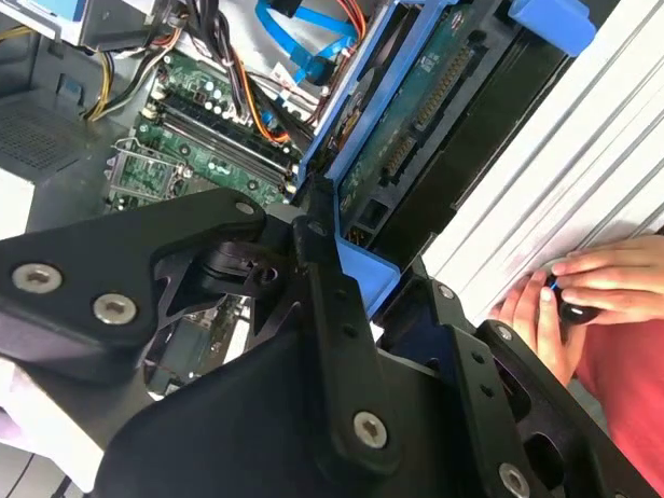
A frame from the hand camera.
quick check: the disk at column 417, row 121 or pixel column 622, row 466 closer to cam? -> pixel column 622, row 466
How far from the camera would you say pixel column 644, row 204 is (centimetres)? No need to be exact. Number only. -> 46
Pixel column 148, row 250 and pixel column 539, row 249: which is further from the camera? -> pixel column 539, row 249
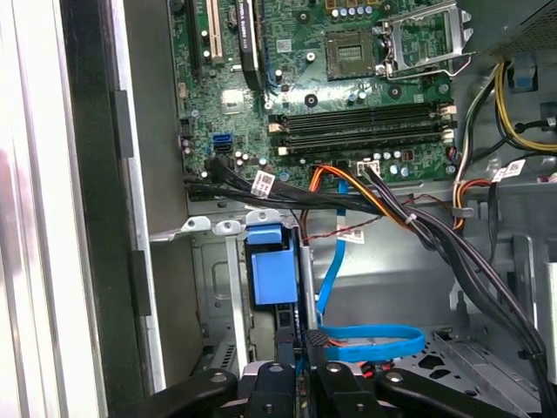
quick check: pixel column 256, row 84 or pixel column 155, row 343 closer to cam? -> pixel column 155, row 343
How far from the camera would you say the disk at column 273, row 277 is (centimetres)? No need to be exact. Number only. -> 17
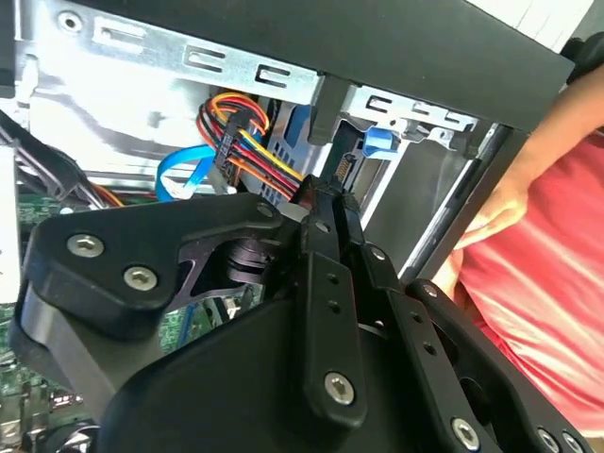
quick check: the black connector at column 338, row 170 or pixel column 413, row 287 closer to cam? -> pixel column 413, row 287
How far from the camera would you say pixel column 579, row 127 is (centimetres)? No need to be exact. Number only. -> 51
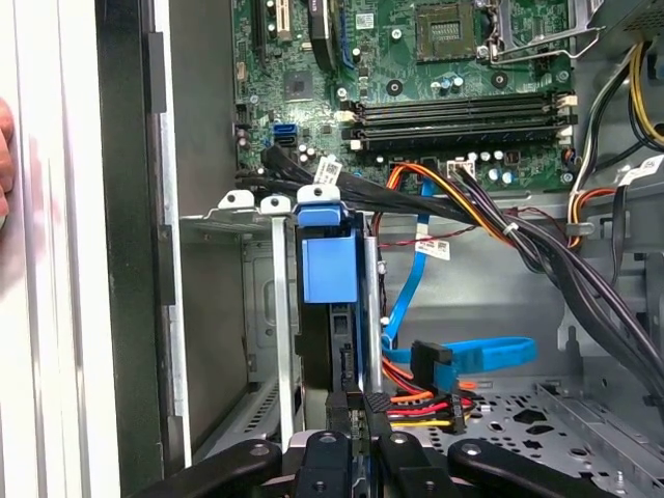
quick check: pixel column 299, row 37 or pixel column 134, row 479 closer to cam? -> pixel column 134, row 479
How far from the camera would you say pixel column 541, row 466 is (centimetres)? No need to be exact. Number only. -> 10
